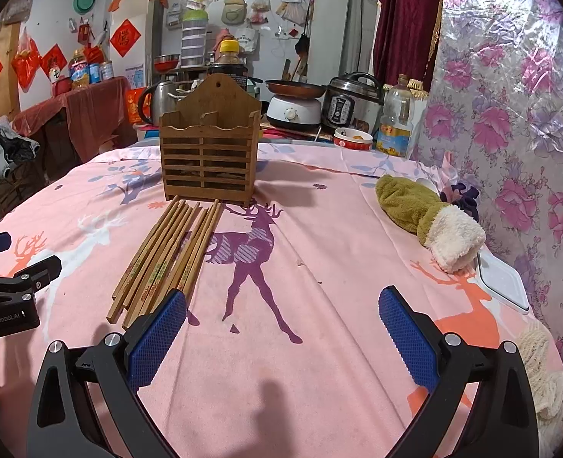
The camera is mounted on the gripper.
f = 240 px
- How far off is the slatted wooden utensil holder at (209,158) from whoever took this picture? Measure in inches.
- The slatted wooden utensil holder at (209,158) sits about 12.4 inches away.
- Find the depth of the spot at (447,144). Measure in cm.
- Close to 50.6 centimeters.
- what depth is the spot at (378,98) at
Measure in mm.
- 791 millimeters from the camera.
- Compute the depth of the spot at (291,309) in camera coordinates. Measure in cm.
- Around 19.8 centimeters.
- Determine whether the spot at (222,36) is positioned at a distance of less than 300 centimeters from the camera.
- yes
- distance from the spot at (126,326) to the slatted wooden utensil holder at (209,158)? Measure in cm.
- That's roughly 24.5 centimeters.
